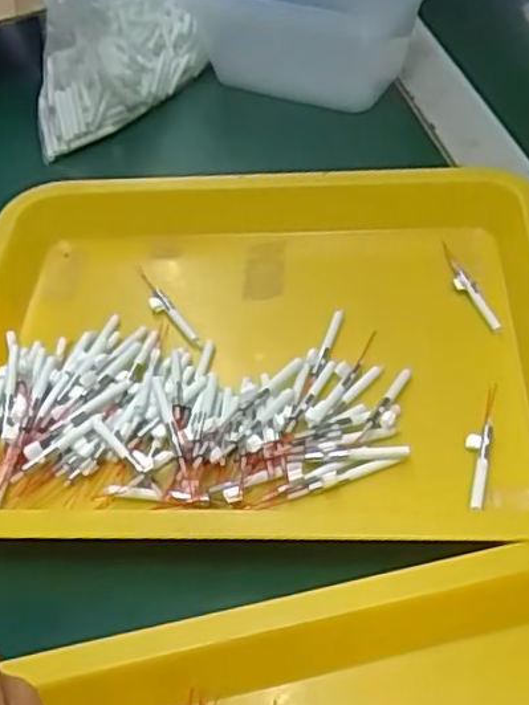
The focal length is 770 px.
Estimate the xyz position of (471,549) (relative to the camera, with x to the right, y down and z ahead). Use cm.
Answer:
(8.5, 8.1, 31.3)

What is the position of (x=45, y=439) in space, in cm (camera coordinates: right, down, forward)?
(-11.0, 4.4, 38.7)

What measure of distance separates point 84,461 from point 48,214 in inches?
7.72

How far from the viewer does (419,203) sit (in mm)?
497

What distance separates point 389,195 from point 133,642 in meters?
0.321

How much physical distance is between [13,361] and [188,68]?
13.37 inches

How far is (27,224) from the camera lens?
503mm

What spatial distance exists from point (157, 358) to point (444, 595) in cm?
20.4

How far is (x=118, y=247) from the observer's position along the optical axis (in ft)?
1.679

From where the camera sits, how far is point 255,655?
295 millimetres

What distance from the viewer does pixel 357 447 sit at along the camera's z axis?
1.231ft

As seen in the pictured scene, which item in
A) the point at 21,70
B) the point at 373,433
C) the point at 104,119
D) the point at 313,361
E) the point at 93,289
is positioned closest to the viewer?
the point at 373,433

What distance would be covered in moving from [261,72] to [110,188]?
224 millimetres

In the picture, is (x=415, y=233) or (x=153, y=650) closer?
(x=153, y=650)

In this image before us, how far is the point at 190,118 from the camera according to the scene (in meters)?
0.656

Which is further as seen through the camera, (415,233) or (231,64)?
(231,64)

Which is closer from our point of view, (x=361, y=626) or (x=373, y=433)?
(x=361, y=626)

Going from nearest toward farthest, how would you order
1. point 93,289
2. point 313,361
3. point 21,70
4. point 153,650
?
1. point 153,650
2. point 313,361
3. point 93,289
4. point 21,70

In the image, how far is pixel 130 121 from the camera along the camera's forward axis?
2.045 feet

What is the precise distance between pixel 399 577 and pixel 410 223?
0.263 meters

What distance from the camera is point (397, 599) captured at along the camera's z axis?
0.301 meters

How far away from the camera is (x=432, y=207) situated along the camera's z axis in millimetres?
496

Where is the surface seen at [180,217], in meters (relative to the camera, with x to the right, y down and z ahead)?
(-0.055, -0.086, 0.514)
